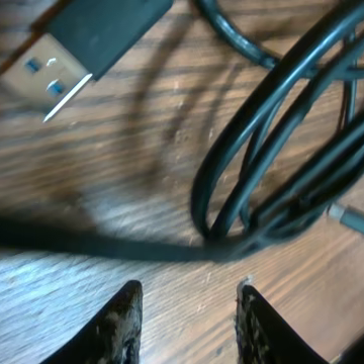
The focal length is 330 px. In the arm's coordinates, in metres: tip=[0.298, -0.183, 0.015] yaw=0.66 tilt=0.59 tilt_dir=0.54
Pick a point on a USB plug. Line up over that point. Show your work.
USB plug: at (87, 40)
Going straight down, the gripper lands at: (148, 246)
Gap right in the image: about -0.012 m
Gap up in the image: about 0.068 m
Image right, in the arm's axes = (cos(yaw), sin(yaw)) = (cos(0.66), sin(0.66)) = (0.790, 0.613)
Image up, in the arm's axes = (-sin(yaw), cos(yaw)) = (-0.613, 0.790)
Move = gap right * image right + gap up * image up = -0.012 * (0.790, 0.613) + 0.068 * (-0.613, 0.790) = (-0.051, 0.046) m
Goal = tip + move = (0.298, -0.183) + (-0.051, 0.046) = (0.247, -0.137) m
Distance to move = sqrt((-0.051)^2 + 0.046^2) = 0.069 m
Already lined up (within 0.02 m)? 0.069 >= 0.02, so no
